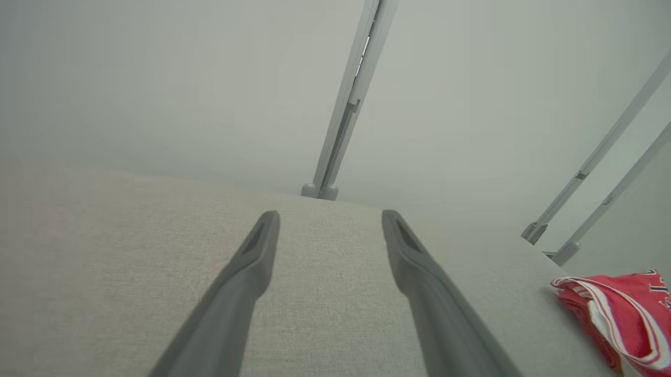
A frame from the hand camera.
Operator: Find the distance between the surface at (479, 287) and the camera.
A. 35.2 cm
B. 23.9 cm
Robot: A.
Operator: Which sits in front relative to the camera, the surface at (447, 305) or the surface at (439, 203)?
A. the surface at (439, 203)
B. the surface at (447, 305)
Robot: B.
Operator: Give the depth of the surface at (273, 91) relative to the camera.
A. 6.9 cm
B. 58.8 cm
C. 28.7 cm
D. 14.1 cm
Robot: B.
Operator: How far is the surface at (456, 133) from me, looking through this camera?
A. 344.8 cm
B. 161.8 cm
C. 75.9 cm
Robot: C.
